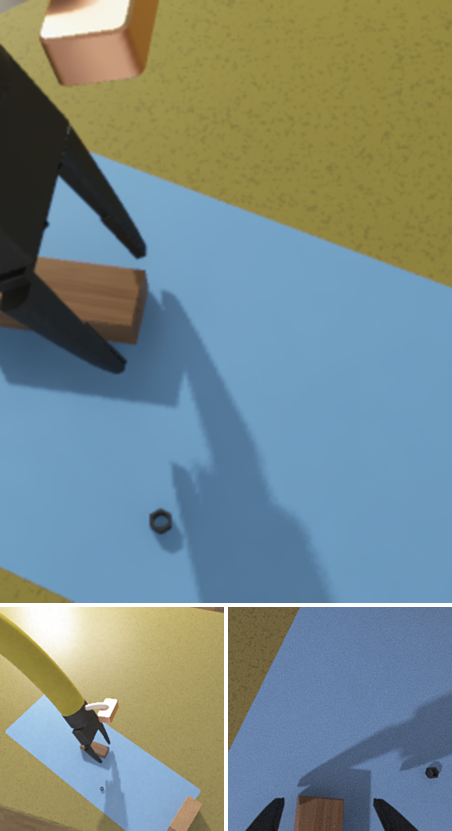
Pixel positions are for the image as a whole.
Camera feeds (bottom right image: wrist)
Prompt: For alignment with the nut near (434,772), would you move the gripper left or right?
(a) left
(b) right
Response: (b) right

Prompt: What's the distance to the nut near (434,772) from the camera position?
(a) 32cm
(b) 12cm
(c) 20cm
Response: (c) 20cm

